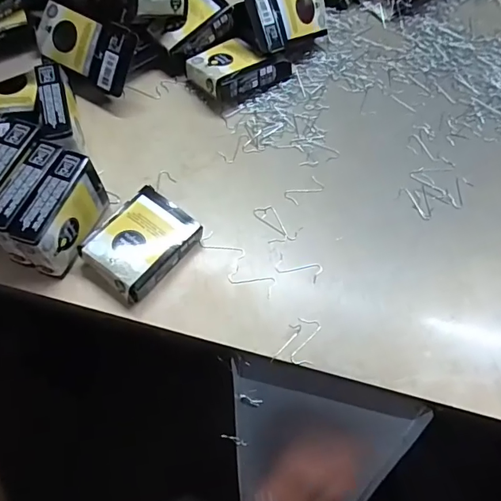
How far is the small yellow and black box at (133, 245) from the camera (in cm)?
33.0
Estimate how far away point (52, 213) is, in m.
0.30
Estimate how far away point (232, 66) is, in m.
0.40
